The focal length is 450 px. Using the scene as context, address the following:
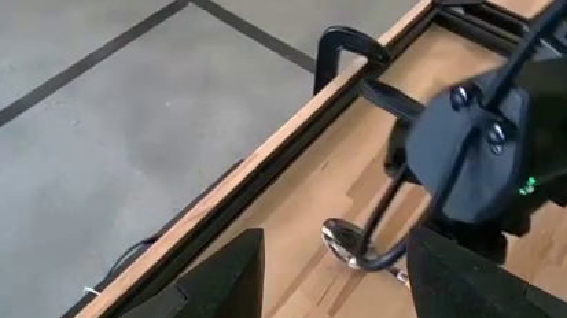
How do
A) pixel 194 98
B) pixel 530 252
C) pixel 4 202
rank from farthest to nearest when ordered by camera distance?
1. pixel 194 98
2. pixel 4 202
3. pixel 530 252

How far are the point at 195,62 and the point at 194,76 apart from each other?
82 mm

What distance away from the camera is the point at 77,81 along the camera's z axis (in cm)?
180.9

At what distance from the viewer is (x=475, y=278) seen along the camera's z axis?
76 mm

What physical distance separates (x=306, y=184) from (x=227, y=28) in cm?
164.2

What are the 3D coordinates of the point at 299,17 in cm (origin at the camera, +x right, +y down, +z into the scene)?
(7.7, -64.7, 204.5)

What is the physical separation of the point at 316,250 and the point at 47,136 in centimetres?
150.1

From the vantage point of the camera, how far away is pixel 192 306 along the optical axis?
67mm

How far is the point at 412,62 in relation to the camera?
610 millimetres

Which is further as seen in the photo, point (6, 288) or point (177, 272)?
point (6, 288)

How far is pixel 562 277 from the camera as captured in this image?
0.43 meters

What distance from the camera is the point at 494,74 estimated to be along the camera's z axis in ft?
0.63

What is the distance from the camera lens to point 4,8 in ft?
6.84

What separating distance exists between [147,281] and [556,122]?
363 millimetres

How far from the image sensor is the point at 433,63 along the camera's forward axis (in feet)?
1.99

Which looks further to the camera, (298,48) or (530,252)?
(298,48)

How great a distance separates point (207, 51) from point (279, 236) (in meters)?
1.58

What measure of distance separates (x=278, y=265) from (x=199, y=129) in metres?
1.27

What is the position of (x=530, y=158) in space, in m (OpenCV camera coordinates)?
(0.107, 0.000, 0.187)

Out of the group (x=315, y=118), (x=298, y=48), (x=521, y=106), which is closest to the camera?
(x=521, y=106)

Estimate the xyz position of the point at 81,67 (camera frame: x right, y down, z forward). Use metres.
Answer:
(-0.824, -0.373, 1.858)

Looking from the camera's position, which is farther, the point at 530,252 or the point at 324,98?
the point at 324,98

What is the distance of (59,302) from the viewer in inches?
50.93
